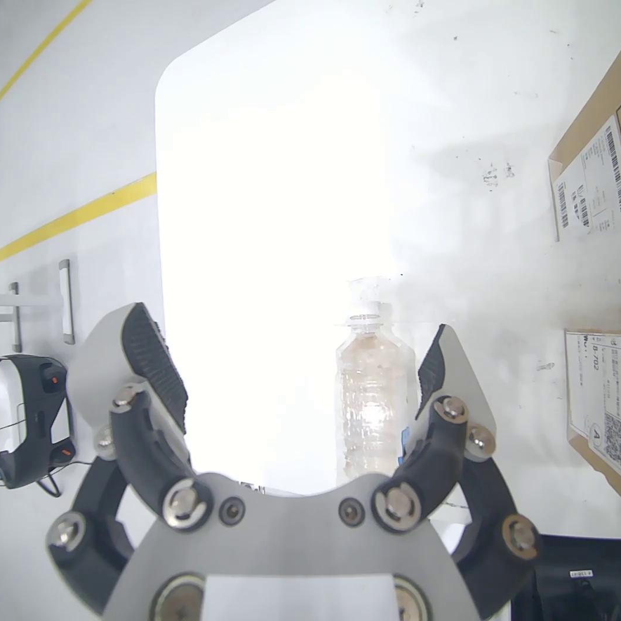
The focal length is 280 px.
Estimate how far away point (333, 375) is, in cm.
29.8
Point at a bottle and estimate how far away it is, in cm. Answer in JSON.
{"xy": [371, 389], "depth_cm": 28.2}
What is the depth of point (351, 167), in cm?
28.4
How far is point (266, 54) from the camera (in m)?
0.320
